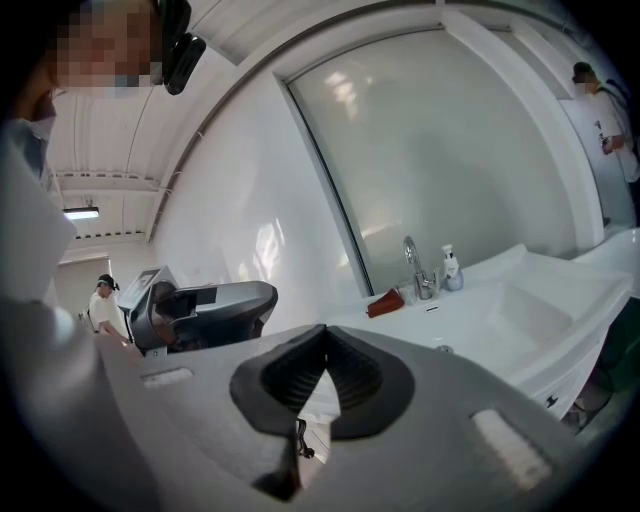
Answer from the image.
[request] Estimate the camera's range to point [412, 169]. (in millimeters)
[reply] 703 mm.
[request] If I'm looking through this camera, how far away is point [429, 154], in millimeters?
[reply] 653 mm.
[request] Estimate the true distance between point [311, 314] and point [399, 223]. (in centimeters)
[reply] 71.8 cm.
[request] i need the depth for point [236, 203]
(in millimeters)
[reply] 1037 mm.
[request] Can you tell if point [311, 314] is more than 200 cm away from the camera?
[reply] No.
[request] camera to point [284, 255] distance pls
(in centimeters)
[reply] 88.3 cm.
